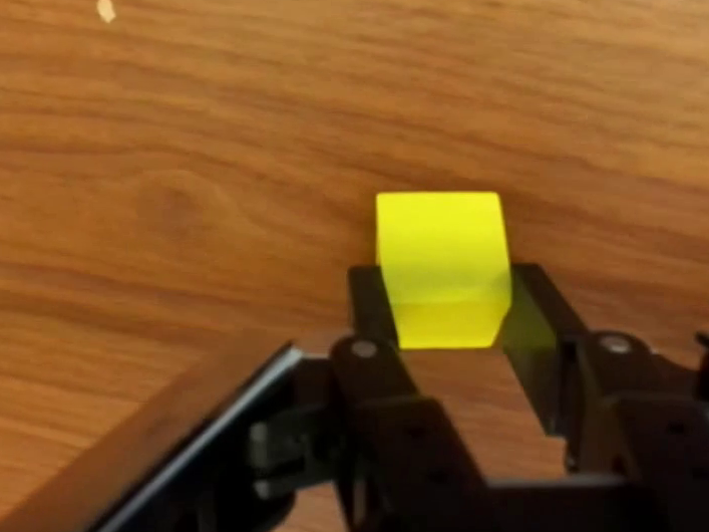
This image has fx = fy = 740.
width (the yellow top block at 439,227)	28 millimeters
